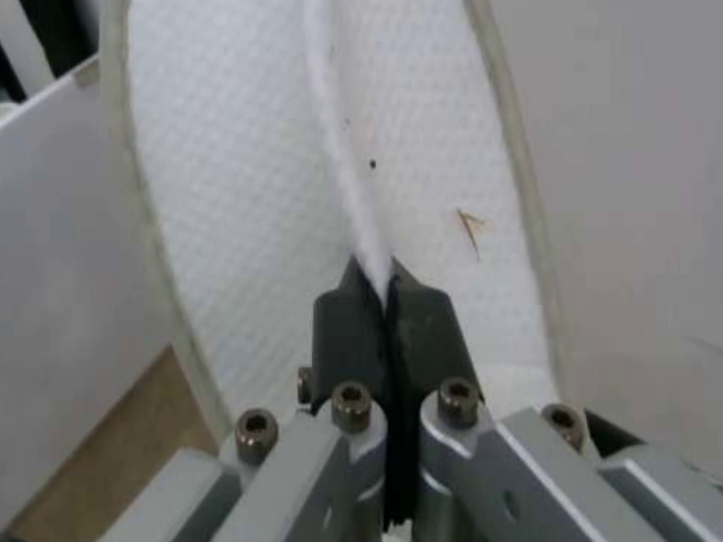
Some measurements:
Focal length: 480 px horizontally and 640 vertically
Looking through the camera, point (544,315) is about 5.9 in away.
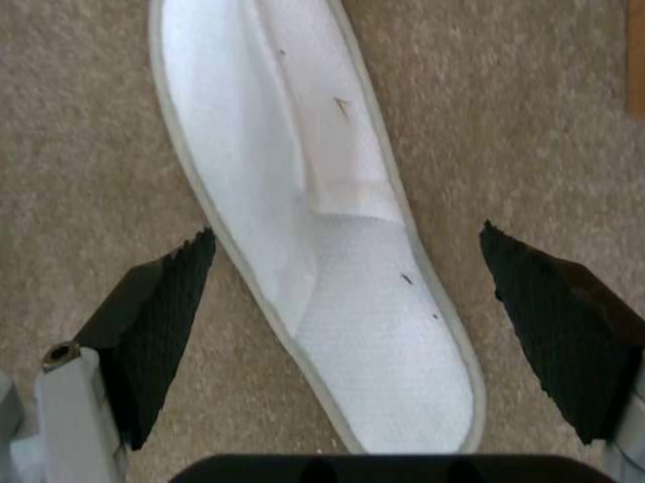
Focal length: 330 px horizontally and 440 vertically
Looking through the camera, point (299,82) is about 7.0 in away.
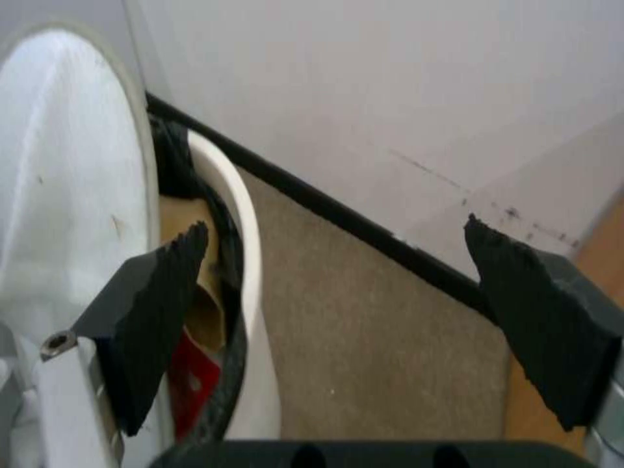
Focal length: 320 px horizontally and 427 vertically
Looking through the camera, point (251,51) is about 27.5 in away.
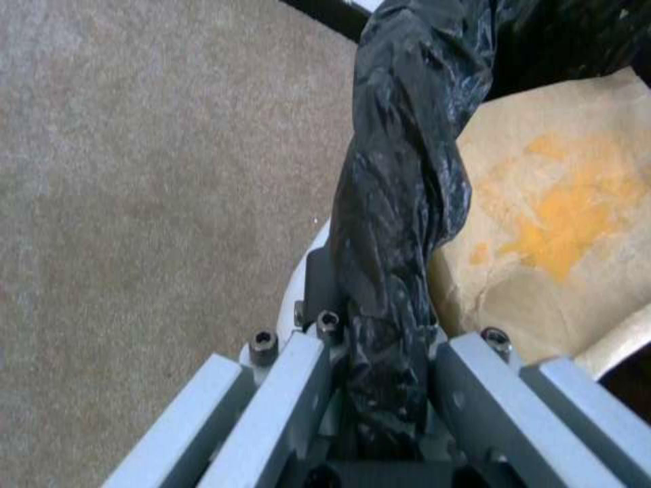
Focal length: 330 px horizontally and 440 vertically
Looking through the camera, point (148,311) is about 14.2 in away.
